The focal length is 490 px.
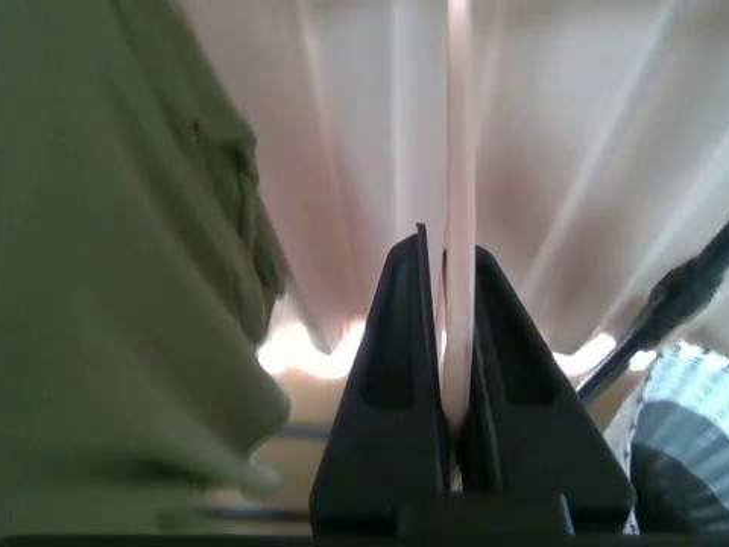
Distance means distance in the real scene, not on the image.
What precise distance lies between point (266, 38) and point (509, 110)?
278 millimetres

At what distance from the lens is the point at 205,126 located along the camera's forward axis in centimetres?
47.4

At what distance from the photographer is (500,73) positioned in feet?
1.72

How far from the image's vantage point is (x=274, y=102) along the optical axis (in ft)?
1.88

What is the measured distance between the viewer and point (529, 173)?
25.95 inches

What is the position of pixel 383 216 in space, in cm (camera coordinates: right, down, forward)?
(3.0, -8.7, 76.1)

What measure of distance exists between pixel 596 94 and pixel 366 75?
0.852 ft

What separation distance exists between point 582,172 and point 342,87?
34.1 centimetres

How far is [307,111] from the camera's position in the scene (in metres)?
0.59

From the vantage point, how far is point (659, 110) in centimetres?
55.7

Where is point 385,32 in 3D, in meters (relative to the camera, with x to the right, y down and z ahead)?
(0.021, -0.235, 0.484)

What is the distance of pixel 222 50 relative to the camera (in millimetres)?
513

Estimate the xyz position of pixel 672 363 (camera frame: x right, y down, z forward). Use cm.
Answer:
(46.1, 13.6, 70.8)

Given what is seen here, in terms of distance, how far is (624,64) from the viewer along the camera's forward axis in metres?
0.51

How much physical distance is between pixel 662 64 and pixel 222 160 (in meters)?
0.47

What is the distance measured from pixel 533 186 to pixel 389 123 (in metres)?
0.23

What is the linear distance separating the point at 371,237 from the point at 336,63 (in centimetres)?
33.6

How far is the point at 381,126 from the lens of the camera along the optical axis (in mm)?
598

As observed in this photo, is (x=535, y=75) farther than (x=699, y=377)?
No
